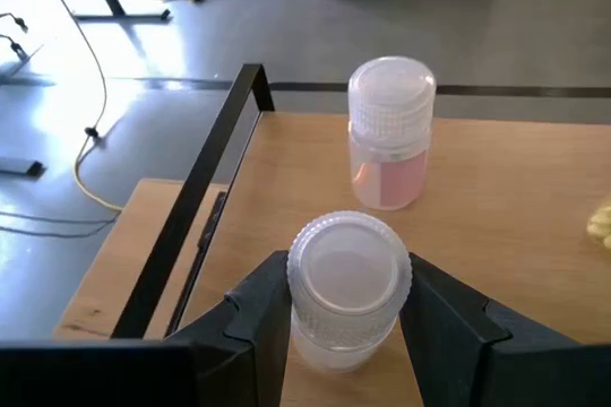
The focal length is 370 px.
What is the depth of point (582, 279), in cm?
14.5
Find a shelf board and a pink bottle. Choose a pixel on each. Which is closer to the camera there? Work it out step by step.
Shelf board: at (496, 227), depth ≈ 16.2 cm
Pink bottle: at (390, 136), depth ≈ 13.4 cm
Comparison: 13.4 < 16.2
Answer: pink bottle
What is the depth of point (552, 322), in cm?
13.9
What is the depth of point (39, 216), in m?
1.581
